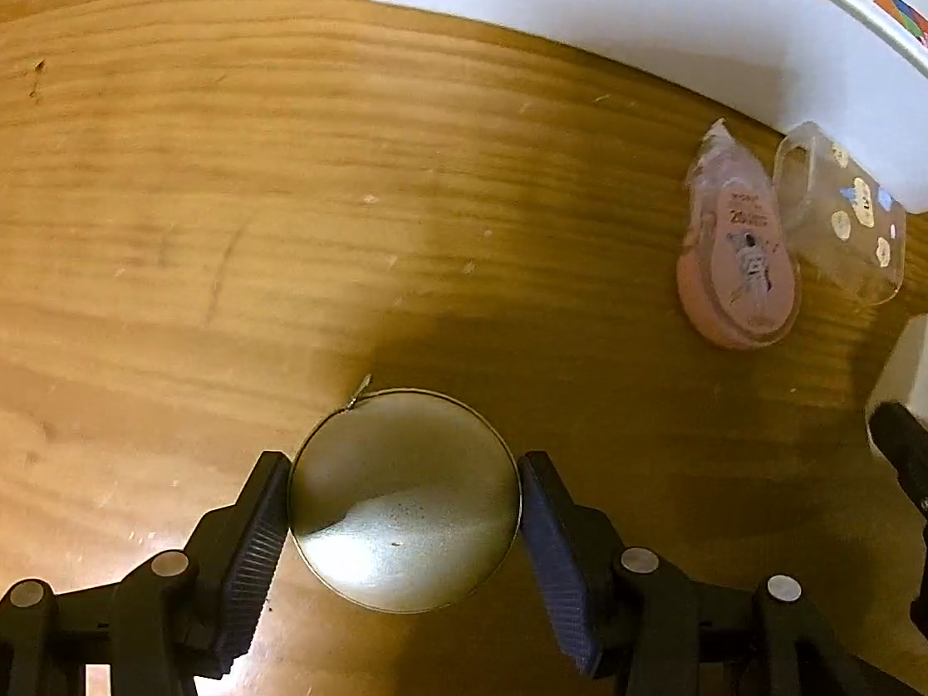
> depth of the round tin @ (404, 511)
No need to be exact.
101 mm
> narrower than 90 mm, the round tin @ (404, 511)? (Y/N)
Y
> Estimate how far from the lens the counter @ (150, 210) is. No need to be exact.
157 mm
